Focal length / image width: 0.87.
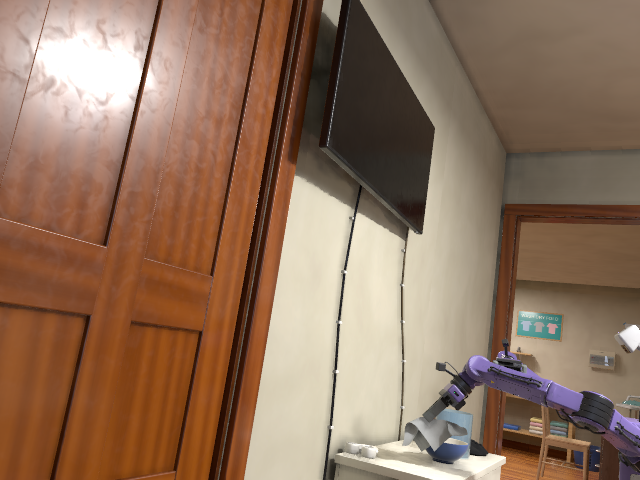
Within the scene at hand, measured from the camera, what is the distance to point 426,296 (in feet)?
7.925

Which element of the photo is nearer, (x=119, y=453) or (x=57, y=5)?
(x=57, y=5)

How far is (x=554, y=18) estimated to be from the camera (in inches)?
89.48

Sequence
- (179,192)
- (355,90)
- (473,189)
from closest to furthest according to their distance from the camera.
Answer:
(179,192) < (355,90) < (473,189)

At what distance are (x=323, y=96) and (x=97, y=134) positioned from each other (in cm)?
76.2

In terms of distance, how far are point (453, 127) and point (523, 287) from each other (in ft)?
21.206

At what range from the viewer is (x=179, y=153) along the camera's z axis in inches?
43.84

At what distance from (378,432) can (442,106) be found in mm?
1416

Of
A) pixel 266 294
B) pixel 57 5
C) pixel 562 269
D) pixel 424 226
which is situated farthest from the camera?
pixel 562 269

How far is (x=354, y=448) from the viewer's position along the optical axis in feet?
5.604

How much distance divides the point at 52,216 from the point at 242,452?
69.3 centimetres

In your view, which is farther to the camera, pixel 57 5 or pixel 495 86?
pixel 495 86

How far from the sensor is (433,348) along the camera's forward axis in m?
2.532

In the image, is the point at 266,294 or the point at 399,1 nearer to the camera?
the point at 266,294

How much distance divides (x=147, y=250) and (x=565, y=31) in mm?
2073

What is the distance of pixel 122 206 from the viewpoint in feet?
3.226

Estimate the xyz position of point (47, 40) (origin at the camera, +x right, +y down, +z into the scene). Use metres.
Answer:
(-0.417, -0.305, 0.858)

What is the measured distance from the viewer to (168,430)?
1119 millimetres

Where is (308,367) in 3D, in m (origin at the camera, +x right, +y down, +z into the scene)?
(-0.032, 0.353, 1.553)

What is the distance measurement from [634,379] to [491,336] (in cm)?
529.5

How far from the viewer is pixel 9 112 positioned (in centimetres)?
80.0

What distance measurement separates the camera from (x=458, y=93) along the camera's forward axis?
8.881ft

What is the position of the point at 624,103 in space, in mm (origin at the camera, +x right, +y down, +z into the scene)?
(1553, -696, 2857)
